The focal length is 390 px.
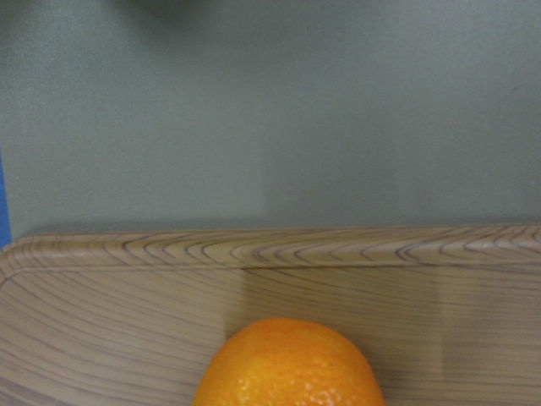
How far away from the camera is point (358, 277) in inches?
6.48

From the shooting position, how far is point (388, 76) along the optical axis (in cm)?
17.5

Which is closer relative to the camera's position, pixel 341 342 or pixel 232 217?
pixel 341 342

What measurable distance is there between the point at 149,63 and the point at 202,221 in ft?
0.25

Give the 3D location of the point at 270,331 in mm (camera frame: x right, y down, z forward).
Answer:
(0, 44, 138)

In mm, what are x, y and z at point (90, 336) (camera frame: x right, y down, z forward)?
(-78, 57, 170)

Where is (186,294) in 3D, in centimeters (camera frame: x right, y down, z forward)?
(-3.6, 3.8, 16.8)

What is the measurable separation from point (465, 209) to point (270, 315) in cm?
9.8

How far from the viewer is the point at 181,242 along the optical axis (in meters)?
0.17

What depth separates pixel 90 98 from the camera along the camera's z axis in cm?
18.0

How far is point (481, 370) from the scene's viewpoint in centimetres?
16.4

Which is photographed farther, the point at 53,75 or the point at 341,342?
the point at 53,75

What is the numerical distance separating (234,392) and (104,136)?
12.5cm

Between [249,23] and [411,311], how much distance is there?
0.14m

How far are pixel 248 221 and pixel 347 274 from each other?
1.92 inches

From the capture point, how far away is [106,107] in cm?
17.9

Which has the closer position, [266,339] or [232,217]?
[266,339]

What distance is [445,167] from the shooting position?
0.572 ft

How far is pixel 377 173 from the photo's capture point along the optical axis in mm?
175

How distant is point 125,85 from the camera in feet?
0.59

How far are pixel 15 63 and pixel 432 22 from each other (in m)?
0.19
